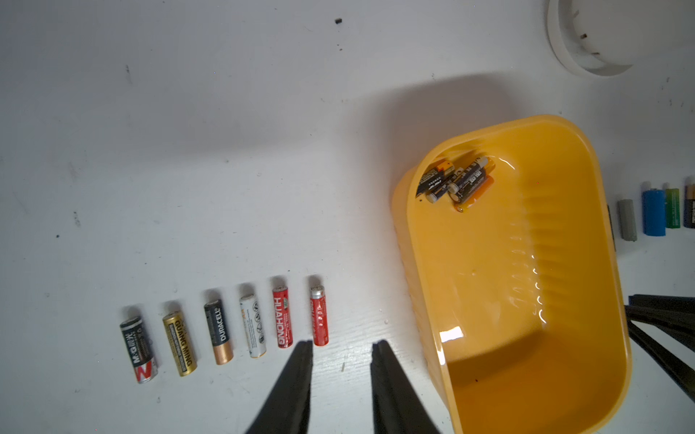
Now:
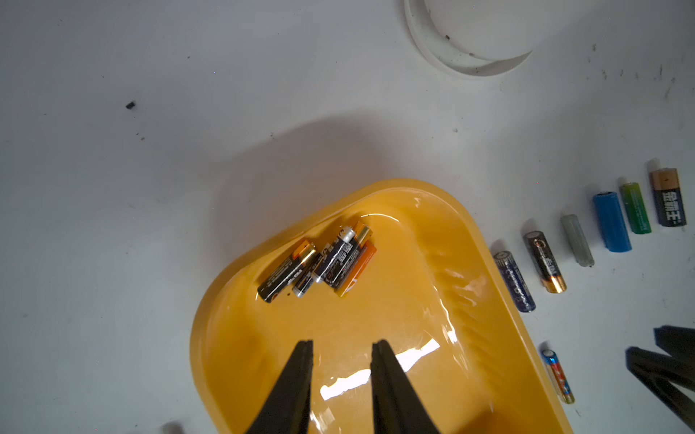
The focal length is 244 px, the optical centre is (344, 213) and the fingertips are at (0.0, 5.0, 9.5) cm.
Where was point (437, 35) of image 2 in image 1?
[572, 35]
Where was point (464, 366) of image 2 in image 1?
[533, 292]
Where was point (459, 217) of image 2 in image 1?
[588, 154]
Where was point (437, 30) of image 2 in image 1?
[574, 31]
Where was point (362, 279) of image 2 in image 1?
[478, 202]
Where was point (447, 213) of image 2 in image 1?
[577, 150]
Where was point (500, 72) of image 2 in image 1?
[606, 75]
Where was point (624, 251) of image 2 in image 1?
[659, 236]
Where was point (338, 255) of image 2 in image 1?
[472, 176]
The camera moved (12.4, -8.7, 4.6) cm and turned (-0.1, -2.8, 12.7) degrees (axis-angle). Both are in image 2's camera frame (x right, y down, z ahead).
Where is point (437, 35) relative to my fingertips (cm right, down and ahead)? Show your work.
In image 1: (572, 35)
Lens distortion: small
With the camera's turn undone = (572, 35) rotated by (0.1, 2.8, -12.7) degrees = (548, -23)
Disparity in x = 548 - 437 = 111 px
Pixels from centre = 548 - 344 = 204 px
Depth = (focal length * move right - pixels from centre * move ahead) / disparity = (244 * 12.4 - 204 * 4.6) / 111 = (3025.6 - 938.4) / 111 = 2087.2 / 111 = 18.8 cm
Right of the camera ≈ 7.2 cm
Down from the camera ≈ -12.9 cm
From the fingertips = (right, down, depth) - fingertips = (7.2, -12.9, 18.8) - (0.0, 5.0, 9.5) = (7.2, -17.9, 9.3) cm
Would closing now pinch that exact spot? no
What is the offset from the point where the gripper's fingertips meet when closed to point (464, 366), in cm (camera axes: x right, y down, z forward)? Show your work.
In image 1: (533, 292)
Lens distortion: small
With the camera's turn undone = (533, 292) rotated by (0.1, 2.8, -12.7) degrees = (566, 248)
Disparity in y = 248 - 366 = -118 px
Pixels from centre = 248 - 213 = 35 px
Depth = (focal length * move down - pixels from centre * move ahead) / disparity = (244 * (-8.7) - 35 * 4.6) / (-118) = (-2122.8 - 161) / (-118) = -2283.8 / (-118) = 19.4 cm
Right of the camera ≈ 9.6 cm
Down from the camera ≈ 11.5 cm
From the fingertips = (right, down, depth) - fingertips = (9.6, 11.5, 19.4) - (0.0, 5.0, 9.5) = (9.6, 6.5, 9.9) cm
Would closing now pinch that exact spot? no
